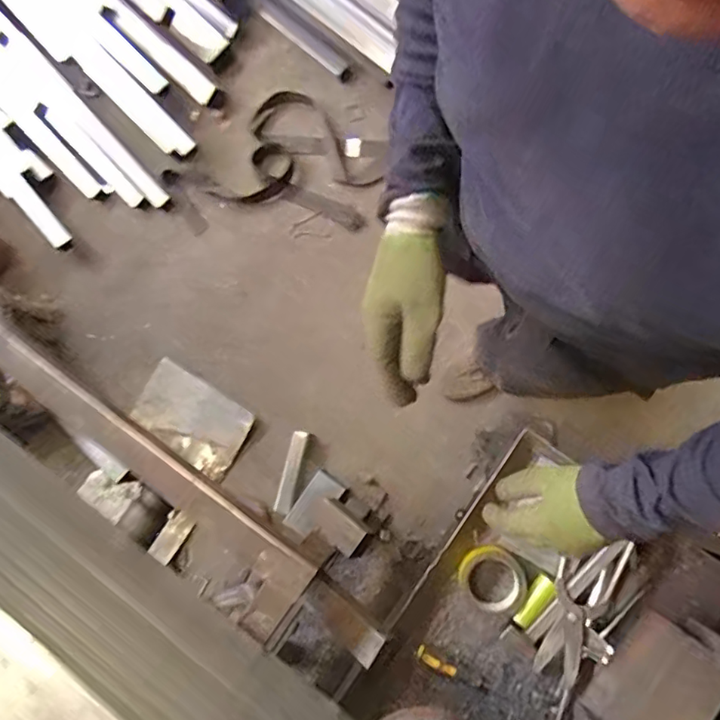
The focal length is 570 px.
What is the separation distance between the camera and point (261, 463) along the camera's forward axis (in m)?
1.435

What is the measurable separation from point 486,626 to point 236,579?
743 mm

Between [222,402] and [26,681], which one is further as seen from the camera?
[222,402]

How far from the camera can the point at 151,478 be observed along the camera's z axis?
81.8 centimetres

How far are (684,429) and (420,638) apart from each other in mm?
747

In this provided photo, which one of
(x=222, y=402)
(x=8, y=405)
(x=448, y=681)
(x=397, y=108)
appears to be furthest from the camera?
(x=222, y=402)

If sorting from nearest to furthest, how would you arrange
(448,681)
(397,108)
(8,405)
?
(397,108) < (448,681) < (8,405)

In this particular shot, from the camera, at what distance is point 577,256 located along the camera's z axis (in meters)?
0.317

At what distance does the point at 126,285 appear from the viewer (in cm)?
155.0

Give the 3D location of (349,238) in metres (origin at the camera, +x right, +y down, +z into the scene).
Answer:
(-0.028, -0.329, 1.534)

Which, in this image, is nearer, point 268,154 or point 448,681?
point 448,681

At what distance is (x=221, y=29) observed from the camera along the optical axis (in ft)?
5.476

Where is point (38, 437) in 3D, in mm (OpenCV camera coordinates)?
(-806, 194, 1424)

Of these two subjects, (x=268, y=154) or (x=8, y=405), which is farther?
(x=268, y=154)

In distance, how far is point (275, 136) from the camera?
157.3 centimetres

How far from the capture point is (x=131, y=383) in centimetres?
152.6

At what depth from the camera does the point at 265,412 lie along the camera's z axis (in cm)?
145.8

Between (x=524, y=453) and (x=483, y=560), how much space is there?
184mm

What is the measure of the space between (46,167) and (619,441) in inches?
69.78

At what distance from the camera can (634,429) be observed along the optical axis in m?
1.273

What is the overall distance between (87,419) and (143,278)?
0.409 meters

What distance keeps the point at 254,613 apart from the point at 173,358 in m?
0.884

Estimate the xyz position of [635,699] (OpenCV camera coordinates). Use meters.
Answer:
(0.343, 0.423, 0.708)
